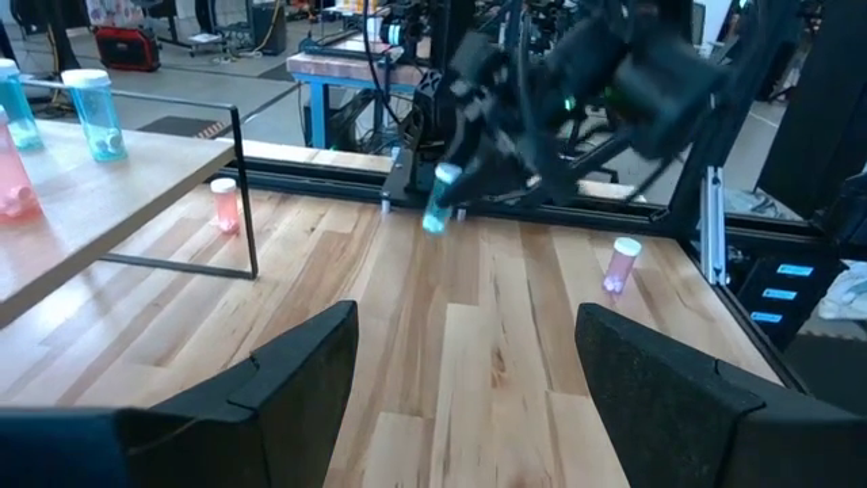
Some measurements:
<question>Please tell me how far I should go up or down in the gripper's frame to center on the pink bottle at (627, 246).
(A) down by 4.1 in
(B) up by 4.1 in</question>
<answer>A</answer>
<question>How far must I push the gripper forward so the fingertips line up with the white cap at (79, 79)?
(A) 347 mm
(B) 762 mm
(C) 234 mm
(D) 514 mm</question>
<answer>C</answer>
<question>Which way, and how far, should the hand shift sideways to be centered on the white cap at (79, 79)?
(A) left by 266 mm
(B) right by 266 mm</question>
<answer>A</answer>
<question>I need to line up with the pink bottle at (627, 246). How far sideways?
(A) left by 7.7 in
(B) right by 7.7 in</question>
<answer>B</answer>
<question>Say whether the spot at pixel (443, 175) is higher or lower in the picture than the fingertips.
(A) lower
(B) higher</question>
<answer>B</answer>
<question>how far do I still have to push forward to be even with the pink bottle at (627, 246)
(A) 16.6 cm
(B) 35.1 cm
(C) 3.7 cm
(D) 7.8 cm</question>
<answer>B</answer>
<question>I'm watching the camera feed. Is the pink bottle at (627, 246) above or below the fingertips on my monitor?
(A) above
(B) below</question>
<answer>A</answer>
